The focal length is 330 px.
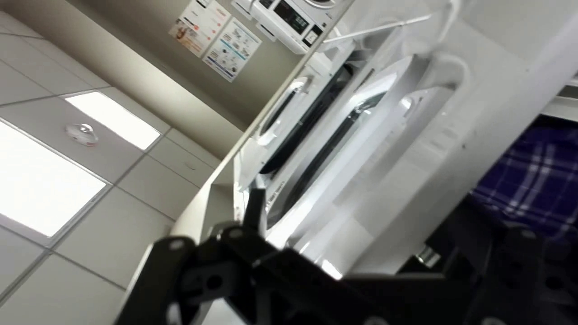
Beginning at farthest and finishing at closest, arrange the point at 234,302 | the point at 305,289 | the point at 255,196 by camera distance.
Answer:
the point at 255,196 > the point at 234,302 > the point at 305,289

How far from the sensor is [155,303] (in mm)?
84

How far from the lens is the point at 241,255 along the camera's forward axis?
0.10 metres

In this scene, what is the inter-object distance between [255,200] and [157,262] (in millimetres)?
52

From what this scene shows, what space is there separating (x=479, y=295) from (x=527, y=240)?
0.160ft

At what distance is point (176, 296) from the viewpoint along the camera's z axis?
0.09 m

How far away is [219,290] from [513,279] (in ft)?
0.29

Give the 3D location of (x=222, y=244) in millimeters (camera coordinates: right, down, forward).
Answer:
(-23, 27, 112)

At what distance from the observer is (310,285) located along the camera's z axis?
0.09 m

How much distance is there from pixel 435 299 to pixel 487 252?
2.05 inches

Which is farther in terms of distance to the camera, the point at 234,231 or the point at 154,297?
the point at 234,231

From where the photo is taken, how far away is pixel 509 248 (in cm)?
10.6

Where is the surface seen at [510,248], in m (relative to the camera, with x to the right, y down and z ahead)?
(0.070, 0.027, 0.106)

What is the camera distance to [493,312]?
73 mm

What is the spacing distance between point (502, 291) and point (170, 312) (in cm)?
8.2

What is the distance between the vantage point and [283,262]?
9.3cm

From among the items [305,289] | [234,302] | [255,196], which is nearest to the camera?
[305,289]

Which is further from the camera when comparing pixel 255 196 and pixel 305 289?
pixel 255 196

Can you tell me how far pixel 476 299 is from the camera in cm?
7.9

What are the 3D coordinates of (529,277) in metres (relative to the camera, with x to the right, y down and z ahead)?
(0.063, 0.030, 0.088)

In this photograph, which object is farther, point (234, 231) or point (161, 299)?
point (234, 231)

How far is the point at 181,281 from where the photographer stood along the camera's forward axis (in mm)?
98
